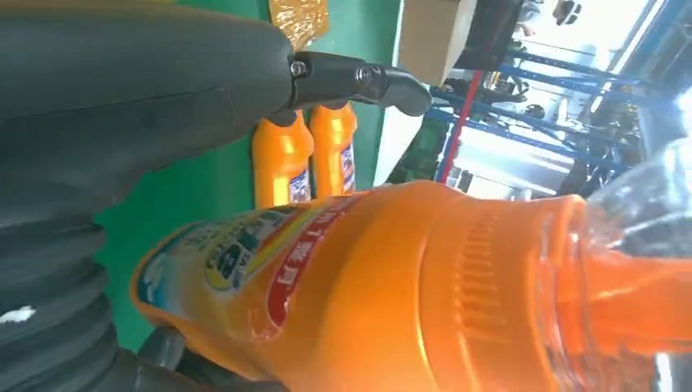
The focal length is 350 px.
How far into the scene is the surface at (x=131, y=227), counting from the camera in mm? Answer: 319 mm
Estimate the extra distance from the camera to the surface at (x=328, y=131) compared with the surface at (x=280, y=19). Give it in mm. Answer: 135 mm
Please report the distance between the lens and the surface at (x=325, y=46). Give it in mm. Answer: 533 mm
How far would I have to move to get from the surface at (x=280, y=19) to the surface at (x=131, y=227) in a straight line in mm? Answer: 280 mm
